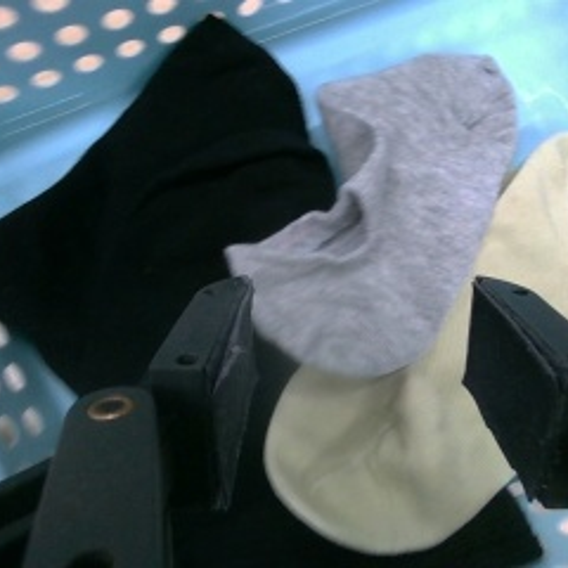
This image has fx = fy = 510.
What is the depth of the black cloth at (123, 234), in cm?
17.2
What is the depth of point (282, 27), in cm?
19.5
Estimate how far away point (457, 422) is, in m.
0.17
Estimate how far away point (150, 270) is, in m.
0.17
